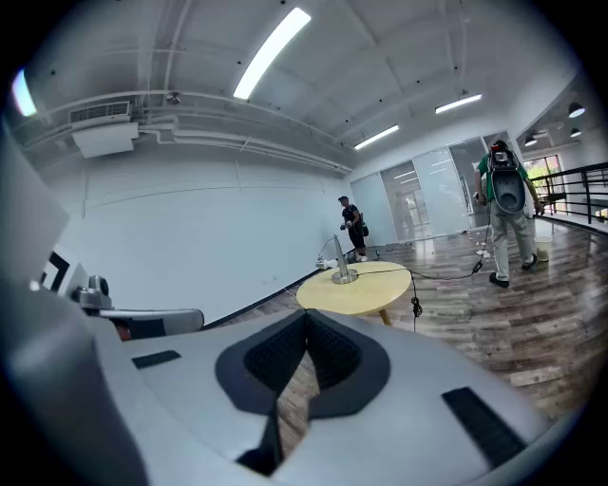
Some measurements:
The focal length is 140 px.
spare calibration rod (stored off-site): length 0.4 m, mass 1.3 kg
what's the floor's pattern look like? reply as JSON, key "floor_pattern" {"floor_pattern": "wood-look planks in mixed brown and grey tones"}
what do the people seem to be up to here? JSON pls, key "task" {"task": "seems to be work in a mostly empty room, maybe cleaning or setup; one person is wearing a backpack-like device"}
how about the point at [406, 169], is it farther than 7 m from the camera no
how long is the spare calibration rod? The spare calibration rod is 0.4 m long.
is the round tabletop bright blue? No, it's pale yellow.
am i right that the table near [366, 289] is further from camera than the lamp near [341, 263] no
